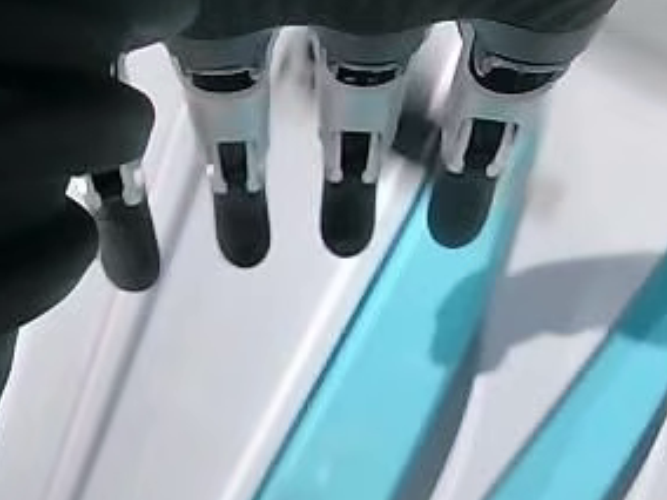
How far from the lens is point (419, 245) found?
253mm

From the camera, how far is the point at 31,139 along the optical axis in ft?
0.176

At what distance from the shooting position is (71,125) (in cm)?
5.6

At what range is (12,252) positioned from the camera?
2.22 inches

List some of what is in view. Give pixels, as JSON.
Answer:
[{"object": "closed blue drawers", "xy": [496, 496]}]
